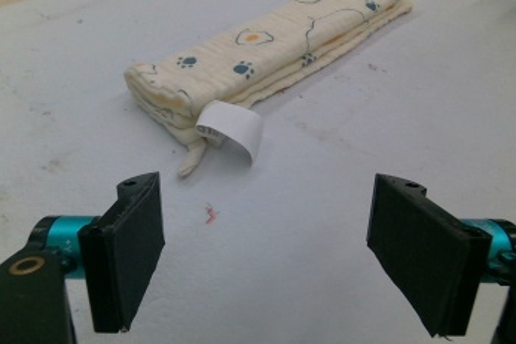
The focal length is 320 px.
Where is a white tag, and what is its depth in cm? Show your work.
Position in the image: (225, 121)
Edge pixels: (202, 112), (259, 139)
Apparent size = sqrt((259 - 202)**2 + (139 - 112)**2) = 63 px
True size ~ 3.8 cm
Distance from the camera = focal length * true size / apparent size = 320 * 3.8 / 63 = 19.3 cm
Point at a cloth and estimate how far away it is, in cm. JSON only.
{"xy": [262, 55], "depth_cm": 23.1}
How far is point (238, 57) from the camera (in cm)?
23.1
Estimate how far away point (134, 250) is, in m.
0.080
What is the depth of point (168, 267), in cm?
16.0
